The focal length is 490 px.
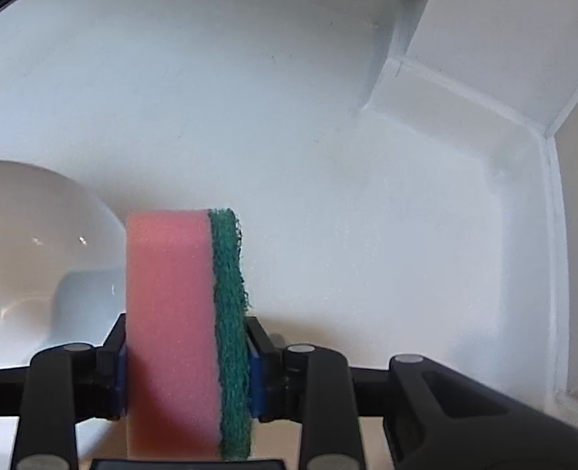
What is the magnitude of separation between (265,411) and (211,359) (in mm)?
18

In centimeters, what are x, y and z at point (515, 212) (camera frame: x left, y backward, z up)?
(-18.4, -37.0, 1.5)

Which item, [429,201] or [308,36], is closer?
[429,201]

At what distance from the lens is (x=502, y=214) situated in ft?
1.256

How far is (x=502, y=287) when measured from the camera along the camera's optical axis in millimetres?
340

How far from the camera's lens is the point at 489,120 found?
0.381m

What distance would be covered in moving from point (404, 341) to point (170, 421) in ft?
0.707

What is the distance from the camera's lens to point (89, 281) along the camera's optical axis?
0.213 m

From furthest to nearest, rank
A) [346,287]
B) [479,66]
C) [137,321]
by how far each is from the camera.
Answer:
1. [479,66]
2. [346,287]
3. [137,321]

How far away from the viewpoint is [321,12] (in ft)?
1.609

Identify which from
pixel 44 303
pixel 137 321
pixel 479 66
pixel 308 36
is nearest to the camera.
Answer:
pixel 137 321

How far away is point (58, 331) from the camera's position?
219mm

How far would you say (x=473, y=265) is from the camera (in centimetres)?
34.5

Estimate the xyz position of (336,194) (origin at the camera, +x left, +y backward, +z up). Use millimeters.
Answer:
(-34, -349, 28)

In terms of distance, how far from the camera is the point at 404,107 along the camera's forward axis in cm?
39.9

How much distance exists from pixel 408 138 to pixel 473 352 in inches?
7.36

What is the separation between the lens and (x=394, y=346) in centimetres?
29.3

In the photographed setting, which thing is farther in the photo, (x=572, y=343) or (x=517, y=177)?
(x=517, y=177)

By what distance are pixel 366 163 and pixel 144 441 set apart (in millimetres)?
302

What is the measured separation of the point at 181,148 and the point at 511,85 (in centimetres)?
26.6

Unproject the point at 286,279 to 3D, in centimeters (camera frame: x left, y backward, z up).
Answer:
(0.1, -29.8, -2.7)

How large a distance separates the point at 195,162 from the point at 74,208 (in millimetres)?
142

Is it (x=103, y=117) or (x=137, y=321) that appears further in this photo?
(x=103, y=117)
